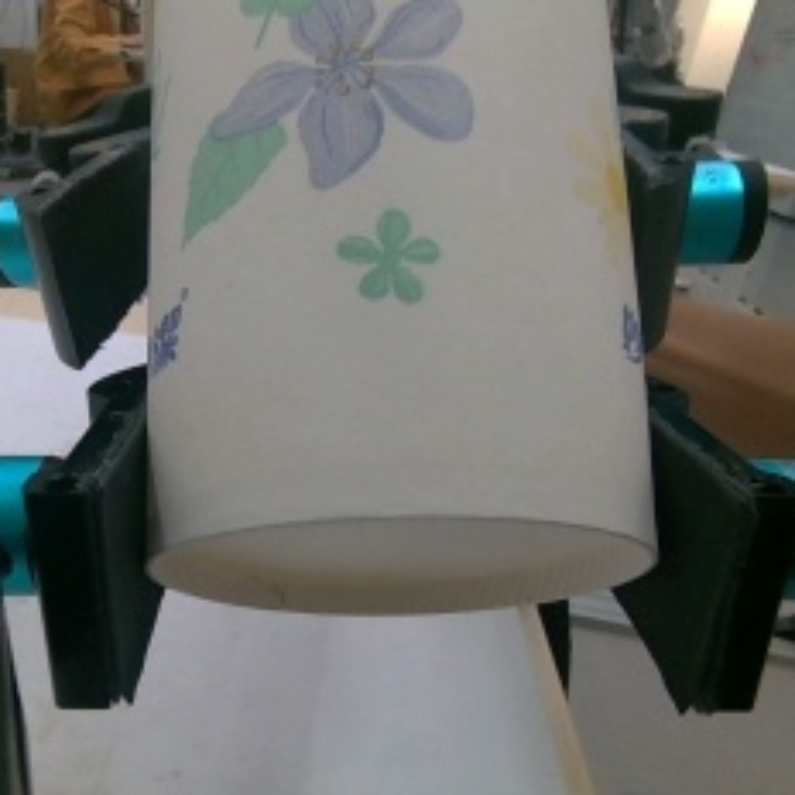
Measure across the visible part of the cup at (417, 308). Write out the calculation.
Actual size ≈ 5.5 cm
Opposite edges: (149, 308), (639, 308)
Apparent size = 639 - 149 = 490 px
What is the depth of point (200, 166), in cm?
8.0
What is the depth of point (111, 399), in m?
0.094
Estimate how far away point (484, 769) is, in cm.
23.4
